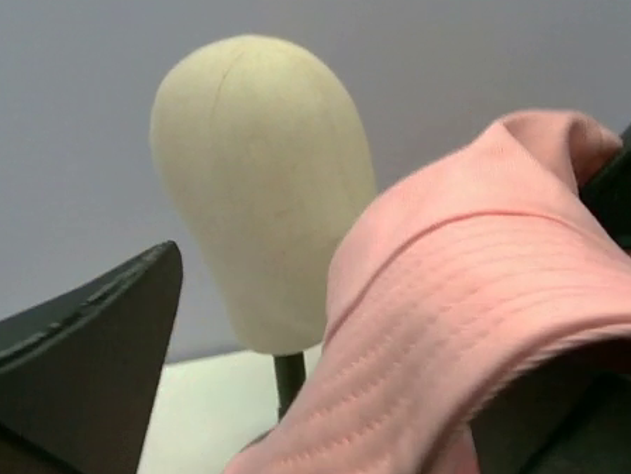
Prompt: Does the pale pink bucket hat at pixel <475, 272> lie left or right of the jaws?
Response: right

